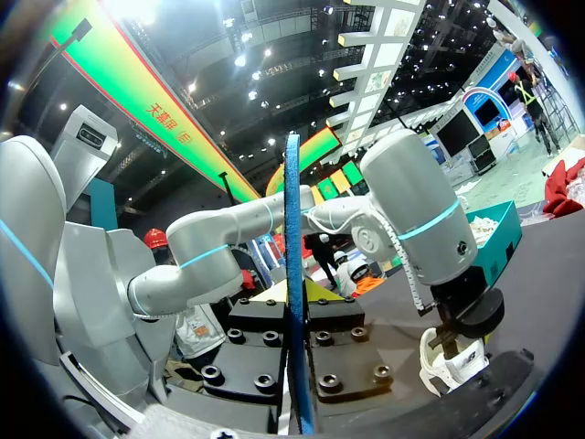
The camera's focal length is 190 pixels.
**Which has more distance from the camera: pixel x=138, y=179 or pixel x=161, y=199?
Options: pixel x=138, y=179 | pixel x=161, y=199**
pixel x=161, y=199

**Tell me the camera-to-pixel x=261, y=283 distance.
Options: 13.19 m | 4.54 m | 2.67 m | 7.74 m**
2.67 m

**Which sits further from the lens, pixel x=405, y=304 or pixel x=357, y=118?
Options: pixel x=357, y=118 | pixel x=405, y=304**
pixel x=357, y=118

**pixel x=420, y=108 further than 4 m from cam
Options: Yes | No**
Yes

